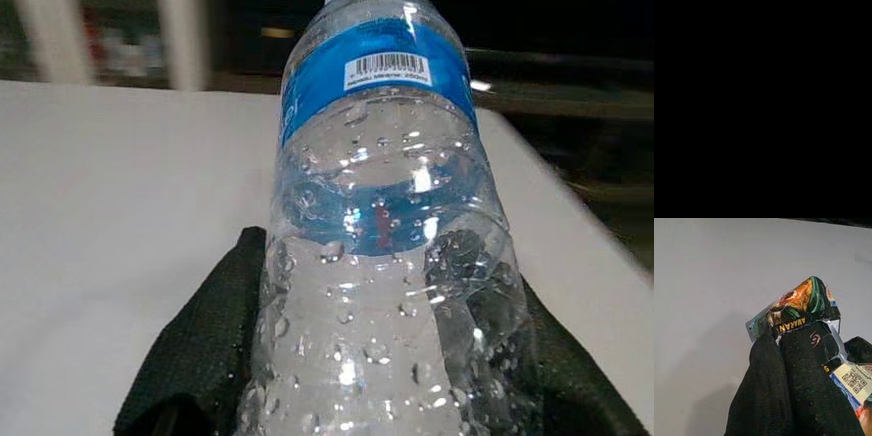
the spot at [671, 403] to the spot at [812, 363] depth separation (cm): 7.1
the spot at [782, 335]-the spot at [769, 395] closer to camera: spot at [769, 395]
the packet at [806, 305]–the spot at [712, 329] distance (cm): 11.4
direct distance the spot at [769, 395]–the spot at [782, 335] (cm): 4.1
the spot at [671, 403] distance from the spot at [812, 363] (cm): 10.5
deeper object, the spot at [667, 340] vs the packet at [806, 305]: spot at [667, 340]
